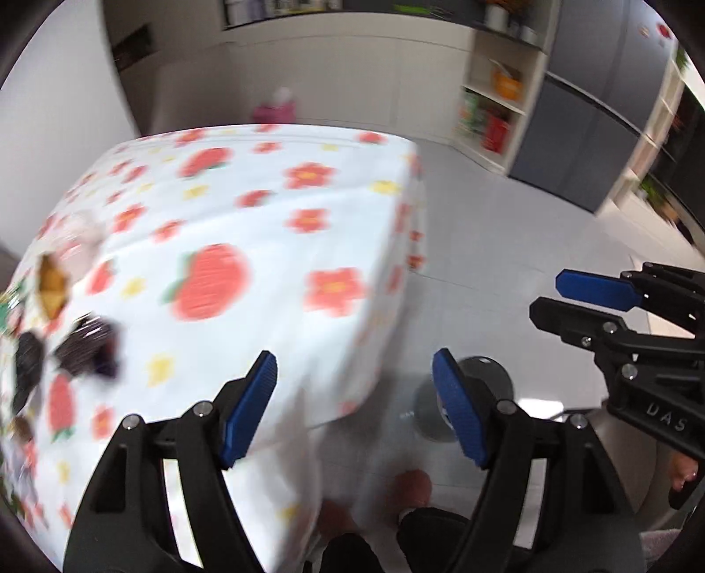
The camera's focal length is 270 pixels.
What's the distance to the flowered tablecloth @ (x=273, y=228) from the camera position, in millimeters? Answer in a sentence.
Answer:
The camera is separated from the flowered tablecloth @ (x=273, y=228) by 219 millimeters.
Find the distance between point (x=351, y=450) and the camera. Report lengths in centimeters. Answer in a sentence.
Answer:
The camera is separated from point (x=351, y=450) by 73.2 centimeters.
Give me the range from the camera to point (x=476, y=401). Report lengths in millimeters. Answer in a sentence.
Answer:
The estimated depth of point (x=476, y=401) from the camera is 77 millimeters.
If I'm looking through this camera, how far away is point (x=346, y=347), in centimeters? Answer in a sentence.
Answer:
The z-distance from the camera to point (x=346, y=347) is 16.6 centimeters.
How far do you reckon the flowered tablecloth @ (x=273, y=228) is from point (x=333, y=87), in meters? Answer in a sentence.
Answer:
The Euclidean distance from the flowered tablecloth @ (x=273, y=228) to point (x=333, y=87) measures 1.822 meters.
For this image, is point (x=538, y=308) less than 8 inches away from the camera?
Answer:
Yes
